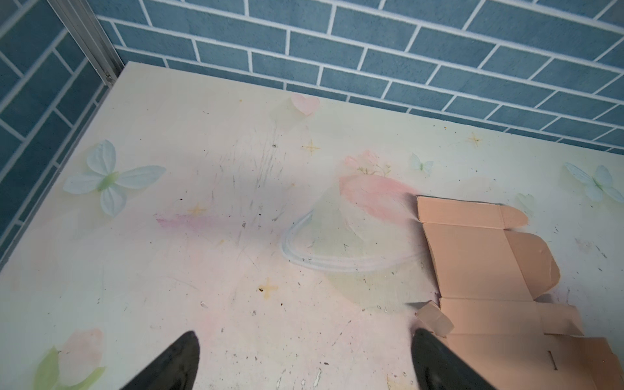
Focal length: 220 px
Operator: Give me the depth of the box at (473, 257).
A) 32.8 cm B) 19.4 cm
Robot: A)
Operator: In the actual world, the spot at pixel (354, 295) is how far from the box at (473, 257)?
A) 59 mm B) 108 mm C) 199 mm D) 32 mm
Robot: C)
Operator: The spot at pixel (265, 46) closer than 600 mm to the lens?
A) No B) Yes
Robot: B)
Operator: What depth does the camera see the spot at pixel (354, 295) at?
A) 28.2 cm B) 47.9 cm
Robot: A)
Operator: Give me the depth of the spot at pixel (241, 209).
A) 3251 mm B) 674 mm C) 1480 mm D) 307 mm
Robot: D)
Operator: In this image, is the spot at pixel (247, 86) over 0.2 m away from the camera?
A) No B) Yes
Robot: B)
